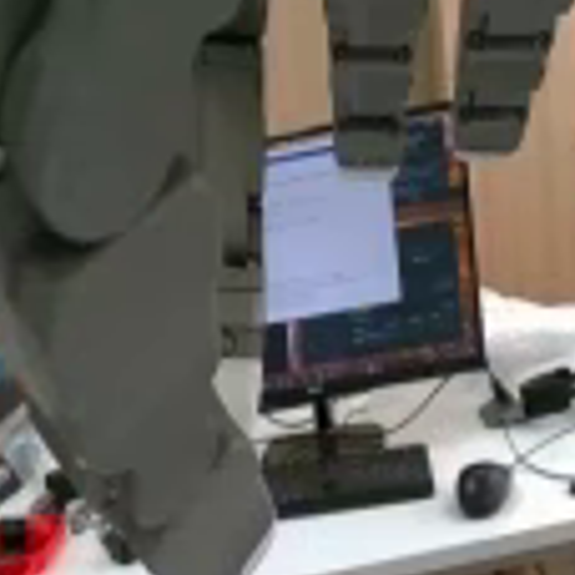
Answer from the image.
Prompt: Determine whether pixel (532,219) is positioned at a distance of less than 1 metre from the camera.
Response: no

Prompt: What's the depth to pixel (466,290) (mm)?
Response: 1065 millimetres.

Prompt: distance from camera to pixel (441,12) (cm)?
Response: Somewhere near 264.0 centimetres.

